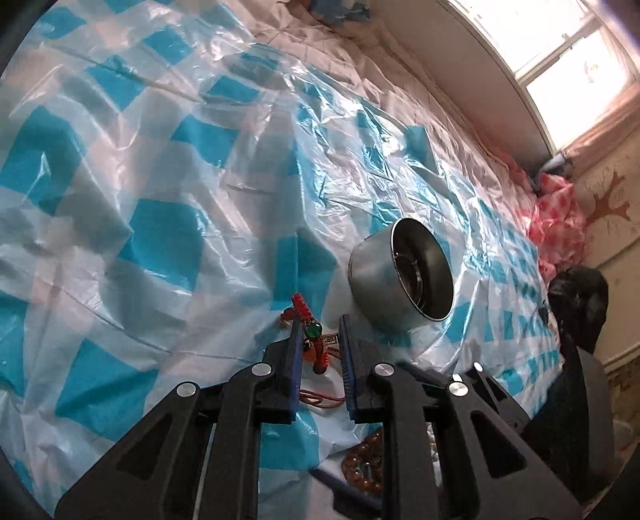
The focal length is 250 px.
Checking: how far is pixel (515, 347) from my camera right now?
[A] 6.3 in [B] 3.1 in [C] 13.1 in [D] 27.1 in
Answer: [C] 13.1 in
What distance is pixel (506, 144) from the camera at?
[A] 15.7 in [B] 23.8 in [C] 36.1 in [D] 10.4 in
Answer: [C] 36.1 in
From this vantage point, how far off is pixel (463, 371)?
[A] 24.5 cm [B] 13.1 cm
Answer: [A] 24.5 cm
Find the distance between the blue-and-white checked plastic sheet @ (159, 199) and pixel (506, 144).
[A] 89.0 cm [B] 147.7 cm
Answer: [B] 147.7 cm
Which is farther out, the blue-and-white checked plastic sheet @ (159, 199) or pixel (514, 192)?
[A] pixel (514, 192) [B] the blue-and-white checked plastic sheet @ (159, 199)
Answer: [A] pixel (514, 192)
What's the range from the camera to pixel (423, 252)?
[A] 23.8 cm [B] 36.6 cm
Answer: [A] 23.8 cm
